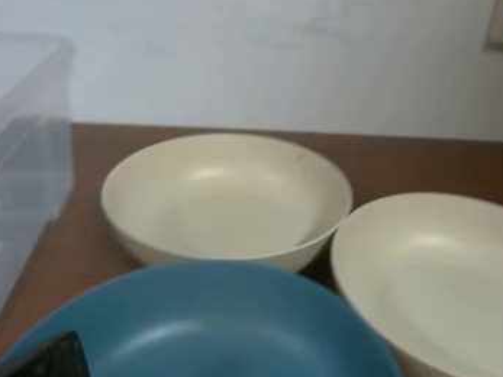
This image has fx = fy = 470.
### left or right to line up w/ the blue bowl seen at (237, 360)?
left

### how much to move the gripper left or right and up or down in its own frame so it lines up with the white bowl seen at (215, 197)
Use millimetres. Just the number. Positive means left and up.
(+96, -131)

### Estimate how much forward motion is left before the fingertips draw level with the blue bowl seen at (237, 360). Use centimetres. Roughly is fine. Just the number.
14

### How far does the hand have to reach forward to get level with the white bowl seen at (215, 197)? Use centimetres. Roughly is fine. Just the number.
34

